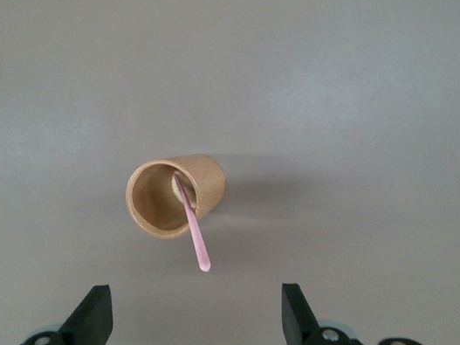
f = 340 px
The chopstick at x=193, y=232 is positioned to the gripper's left.
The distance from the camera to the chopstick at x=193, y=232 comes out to three hundred thirteen millimetres.
